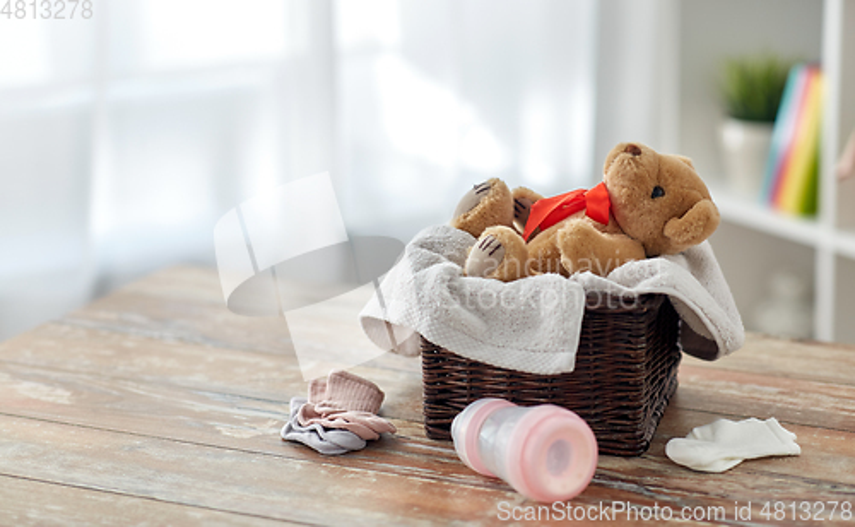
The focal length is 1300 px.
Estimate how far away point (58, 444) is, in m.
1.126
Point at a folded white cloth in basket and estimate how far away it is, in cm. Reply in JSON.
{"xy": [537, 305], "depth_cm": 104.0}
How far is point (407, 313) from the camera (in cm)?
107.0
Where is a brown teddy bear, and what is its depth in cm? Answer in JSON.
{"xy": [589, 218], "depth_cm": 111.2}
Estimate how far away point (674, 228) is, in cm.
107.1
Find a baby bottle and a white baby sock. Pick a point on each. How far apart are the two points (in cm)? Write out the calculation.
Baby bottle: pixel (527, 447), depth: about 98.1 cm
White baby sock: pixel (731, 444), depth: about 109.8 cm
Offset in the image plane: about 18.1 cm
Depth offset = 109.8 - 98.1 = 11.7 cm
Straight-line distance = sqrt(offset in the image plane^2 + depth offset^2) = sqrt(18.1^2 + 11.7^2) = 21.6 cm
